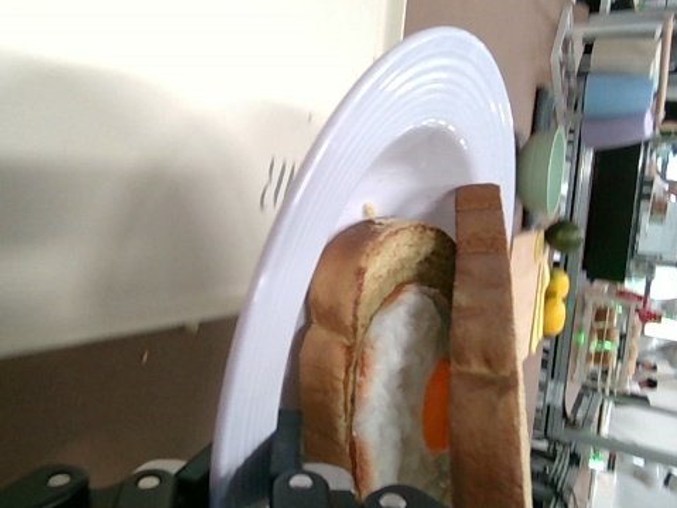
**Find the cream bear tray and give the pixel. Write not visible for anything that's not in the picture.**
not visible

